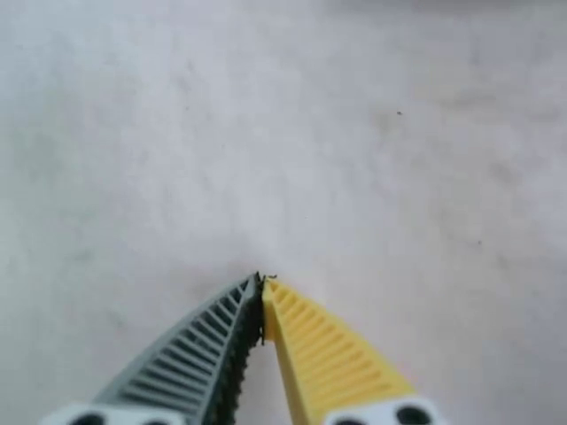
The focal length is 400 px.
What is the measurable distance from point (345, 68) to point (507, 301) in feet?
0.34

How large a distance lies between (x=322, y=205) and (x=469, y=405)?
8.3cm

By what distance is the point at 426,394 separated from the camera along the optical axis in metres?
0.14

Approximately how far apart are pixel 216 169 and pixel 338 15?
0.263ft

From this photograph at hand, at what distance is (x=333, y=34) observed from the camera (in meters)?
0.16

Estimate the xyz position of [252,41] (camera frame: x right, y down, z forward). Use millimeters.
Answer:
(-13, -71, 164)

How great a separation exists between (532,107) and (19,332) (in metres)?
0.21

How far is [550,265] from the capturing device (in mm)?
138

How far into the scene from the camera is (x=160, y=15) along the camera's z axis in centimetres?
17.0

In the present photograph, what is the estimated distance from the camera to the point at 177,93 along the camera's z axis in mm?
163

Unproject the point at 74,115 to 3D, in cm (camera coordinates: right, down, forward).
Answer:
(-8.6, -4.1, 16.5)

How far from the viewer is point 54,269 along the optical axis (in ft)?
0.50

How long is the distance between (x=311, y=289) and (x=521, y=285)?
7.2 centimetres

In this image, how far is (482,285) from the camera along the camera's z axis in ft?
0.46

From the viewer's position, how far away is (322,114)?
156mm

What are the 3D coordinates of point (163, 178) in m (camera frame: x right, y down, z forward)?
(-0.047, -0.014, 0.157)

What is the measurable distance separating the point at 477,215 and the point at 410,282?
1.35 inches

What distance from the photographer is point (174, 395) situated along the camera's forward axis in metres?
0.08
